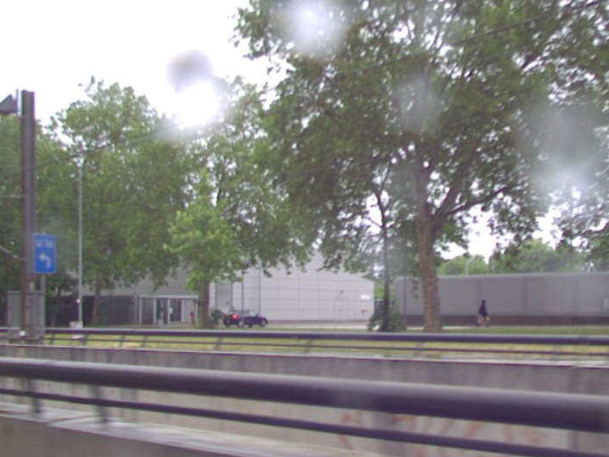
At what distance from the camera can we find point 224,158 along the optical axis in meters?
55.9

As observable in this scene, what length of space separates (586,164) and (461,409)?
3447 centimetres

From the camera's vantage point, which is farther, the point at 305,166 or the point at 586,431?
the point at 305,166

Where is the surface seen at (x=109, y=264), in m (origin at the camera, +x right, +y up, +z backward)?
(-14.35, -2.72, -65.09)

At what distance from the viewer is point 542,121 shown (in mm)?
34967

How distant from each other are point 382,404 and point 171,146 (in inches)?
1746

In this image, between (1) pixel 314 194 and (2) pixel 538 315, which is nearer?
(1) pixel 314 194

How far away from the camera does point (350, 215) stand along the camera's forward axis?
44.9 meters

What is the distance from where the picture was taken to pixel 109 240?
65451 millimetres

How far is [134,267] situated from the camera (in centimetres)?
6064

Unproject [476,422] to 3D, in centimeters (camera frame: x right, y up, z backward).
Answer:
(254, -277, -1239)

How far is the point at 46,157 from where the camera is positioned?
70.3m

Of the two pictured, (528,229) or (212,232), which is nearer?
(528,229)

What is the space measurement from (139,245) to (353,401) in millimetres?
45603

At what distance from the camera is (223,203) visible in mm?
53632

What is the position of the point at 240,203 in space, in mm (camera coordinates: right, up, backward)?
(-4017, 1504, -56128)

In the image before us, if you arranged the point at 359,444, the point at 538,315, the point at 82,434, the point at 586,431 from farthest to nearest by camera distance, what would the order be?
the point at 538,315 > the point at 82,434 > the point at 359,444 > the point at 586,431

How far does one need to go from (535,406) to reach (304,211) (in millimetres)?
33728

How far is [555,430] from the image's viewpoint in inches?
455

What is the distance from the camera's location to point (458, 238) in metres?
48.2

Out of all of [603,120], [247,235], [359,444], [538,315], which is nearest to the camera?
[359,444]

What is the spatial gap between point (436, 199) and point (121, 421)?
31.6m

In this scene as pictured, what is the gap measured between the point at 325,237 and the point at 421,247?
6.33 meters
